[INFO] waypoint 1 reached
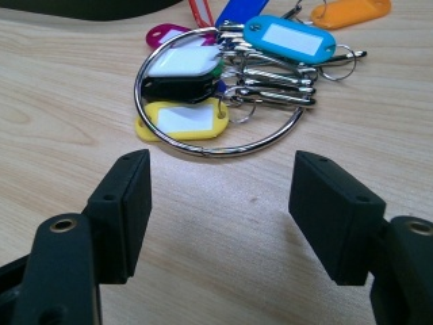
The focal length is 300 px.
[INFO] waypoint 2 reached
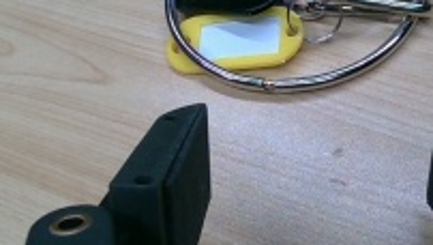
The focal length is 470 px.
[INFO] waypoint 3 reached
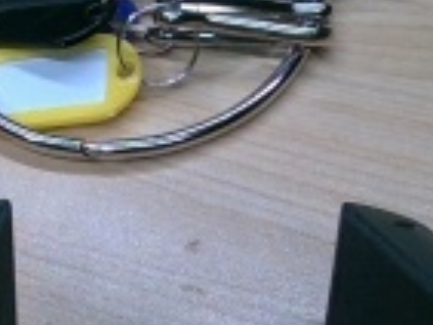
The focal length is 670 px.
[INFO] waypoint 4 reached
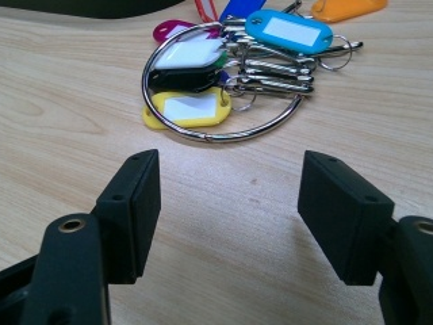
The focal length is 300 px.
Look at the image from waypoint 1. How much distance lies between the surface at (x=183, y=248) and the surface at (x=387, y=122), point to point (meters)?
approx. 0.107 meters
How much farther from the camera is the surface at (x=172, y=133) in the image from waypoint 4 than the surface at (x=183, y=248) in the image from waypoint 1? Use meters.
0.035 meters
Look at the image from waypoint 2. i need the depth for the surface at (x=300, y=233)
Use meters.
approx. 0.118 meters
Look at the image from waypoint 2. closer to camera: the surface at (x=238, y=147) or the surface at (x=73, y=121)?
the surface at (x=238, y=147)
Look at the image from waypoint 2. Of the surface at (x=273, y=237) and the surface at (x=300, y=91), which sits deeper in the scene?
the surface at (x=300, y=91)
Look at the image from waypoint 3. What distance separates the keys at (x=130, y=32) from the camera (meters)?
approx. 0.151 meters
